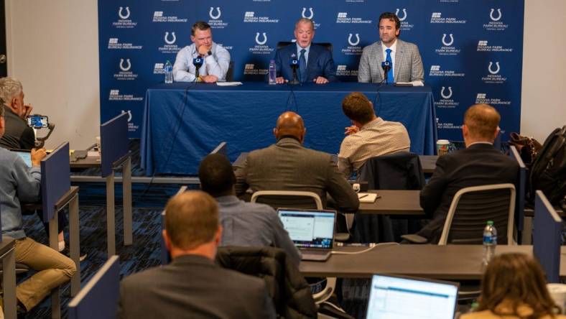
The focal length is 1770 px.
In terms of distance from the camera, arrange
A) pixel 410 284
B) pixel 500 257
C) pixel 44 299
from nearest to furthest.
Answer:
pixel 500 257, pixel 410 284, pixel 44 299

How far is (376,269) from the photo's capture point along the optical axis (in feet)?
25.3

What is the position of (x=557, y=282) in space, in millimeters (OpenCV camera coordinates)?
(1154, 519, 7457)

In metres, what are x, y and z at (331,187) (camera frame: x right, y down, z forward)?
(0.27, 0.15, 9.76)

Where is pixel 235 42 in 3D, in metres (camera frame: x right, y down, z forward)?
(-0.56, -1.39, 21.09)

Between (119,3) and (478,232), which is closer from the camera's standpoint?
(478,232)

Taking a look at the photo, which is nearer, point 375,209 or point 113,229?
point 375,209

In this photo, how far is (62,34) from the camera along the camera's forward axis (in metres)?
21.6

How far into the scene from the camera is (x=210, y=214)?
5.22 meters

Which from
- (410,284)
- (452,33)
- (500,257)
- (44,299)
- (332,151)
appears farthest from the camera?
(452,33)

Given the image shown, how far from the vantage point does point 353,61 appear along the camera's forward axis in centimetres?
2092

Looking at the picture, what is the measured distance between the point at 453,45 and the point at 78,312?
49.7 feet

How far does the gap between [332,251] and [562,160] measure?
2.52 metres

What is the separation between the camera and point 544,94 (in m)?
20.8

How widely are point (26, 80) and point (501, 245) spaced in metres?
13.8

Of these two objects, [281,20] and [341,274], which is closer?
[341,274]

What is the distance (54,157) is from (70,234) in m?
1.08

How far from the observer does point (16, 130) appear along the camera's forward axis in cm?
1227

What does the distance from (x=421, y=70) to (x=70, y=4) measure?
16.7ft

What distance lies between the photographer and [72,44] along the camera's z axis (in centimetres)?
2156

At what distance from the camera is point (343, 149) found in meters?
11.8

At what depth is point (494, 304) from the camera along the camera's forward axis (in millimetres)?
5031

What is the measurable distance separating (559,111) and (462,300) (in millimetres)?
12463
